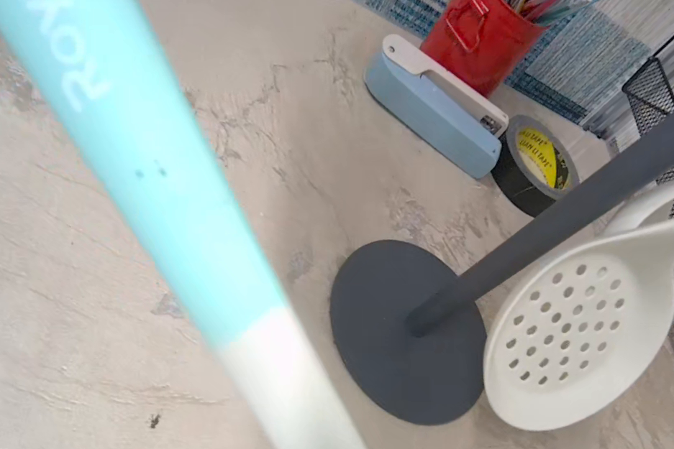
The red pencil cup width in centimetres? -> 8.5 centimeters
